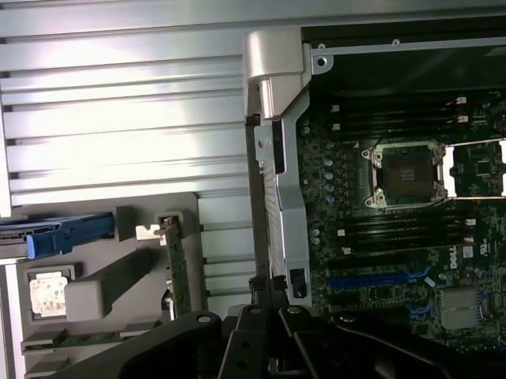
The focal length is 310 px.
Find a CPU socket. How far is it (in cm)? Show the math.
Position in the image: (406, 170)
Endpoints: (370, 177), (442, 173)
Size in pixels = sqrt((442 - 370)^2 + (177 - 173)^2) = 72 px
Actual size ≈ 8.3 cm
Distance from the camera = focal length * actual size / size in pixels = 310 * 8.3 / 72 = 35.7 cm
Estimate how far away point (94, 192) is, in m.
0.371
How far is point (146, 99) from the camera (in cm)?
36.8
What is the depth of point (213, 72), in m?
0.368
